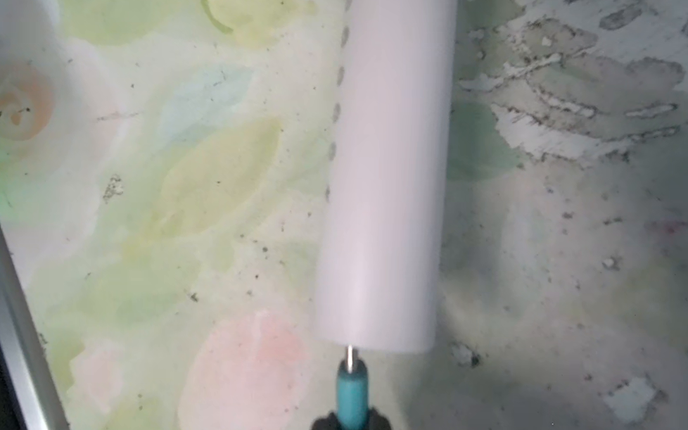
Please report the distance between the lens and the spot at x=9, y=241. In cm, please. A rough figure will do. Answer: 16
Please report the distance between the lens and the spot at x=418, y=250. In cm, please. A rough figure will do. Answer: 9
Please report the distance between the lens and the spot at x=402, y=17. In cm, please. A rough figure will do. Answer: 9
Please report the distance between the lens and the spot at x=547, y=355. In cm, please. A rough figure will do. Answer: 13
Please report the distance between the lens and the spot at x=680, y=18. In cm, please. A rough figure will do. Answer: 13
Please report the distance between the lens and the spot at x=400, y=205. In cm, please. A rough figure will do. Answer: 9
